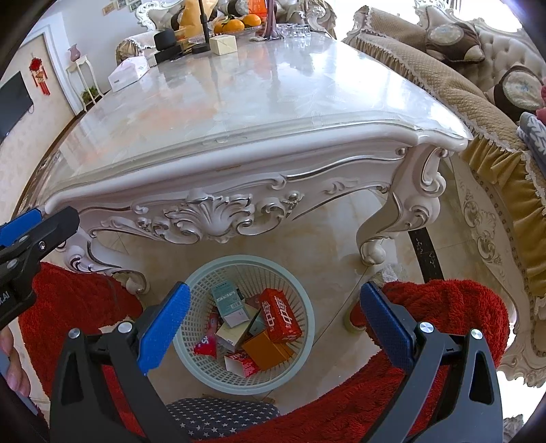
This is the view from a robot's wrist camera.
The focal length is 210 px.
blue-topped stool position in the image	Blue-topped stool not visible
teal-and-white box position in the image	(x=226, y=301)
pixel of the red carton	(x=280, y=315)
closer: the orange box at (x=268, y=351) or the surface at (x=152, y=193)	surface at (x=152, y=193)
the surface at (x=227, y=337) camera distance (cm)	34.2
